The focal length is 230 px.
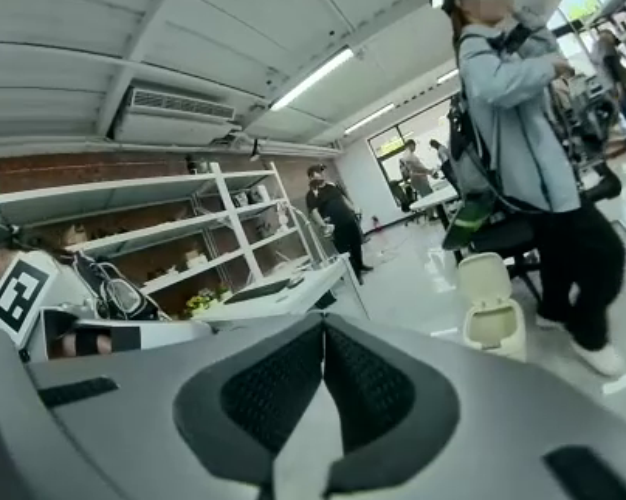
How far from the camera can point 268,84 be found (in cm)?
256.0

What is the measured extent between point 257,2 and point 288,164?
10.956 feet

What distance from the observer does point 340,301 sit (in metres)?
2.864

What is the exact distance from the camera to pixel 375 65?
112.55 inches

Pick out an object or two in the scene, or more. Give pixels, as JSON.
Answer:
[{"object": "person", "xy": [527, 146]}]

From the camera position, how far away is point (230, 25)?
4.750 ft

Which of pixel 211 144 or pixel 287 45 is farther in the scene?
pixel 211 144

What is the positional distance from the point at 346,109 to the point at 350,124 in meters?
0.535

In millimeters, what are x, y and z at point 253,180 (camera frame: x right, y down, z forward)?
(-848, -960, 3126)

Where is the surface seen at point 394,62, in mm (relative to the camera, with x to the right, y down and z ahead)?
(1325, -2978, 2881)

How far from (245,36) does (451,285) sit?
304.5cm

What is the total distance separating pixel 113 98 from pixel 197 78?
2.733 ft

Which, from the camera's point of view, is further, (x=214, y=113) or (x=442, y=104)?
(x=442, y=104)

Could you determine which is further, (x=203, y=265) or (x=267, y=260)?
(x=267, y=260)

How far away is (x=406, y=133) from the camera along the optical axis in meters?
4.779

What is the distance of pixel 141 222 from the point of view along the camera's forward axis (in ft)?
7.038

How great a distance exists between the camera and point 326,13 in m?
1.608

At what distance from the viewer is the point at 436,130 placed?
4.448 m
